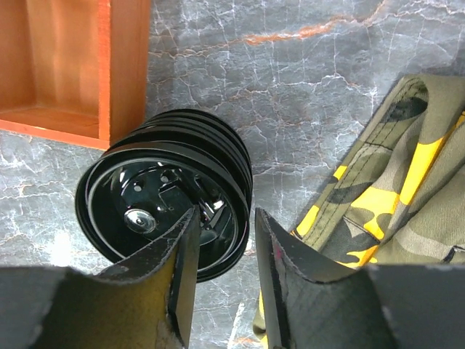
What forward advance puts the fingertips level with the camouflage cloth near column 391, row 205 (millimeters)?
=> 28 mm
Left or right: which way must the jaws travel to line up with the camouflage cloth?
=> right
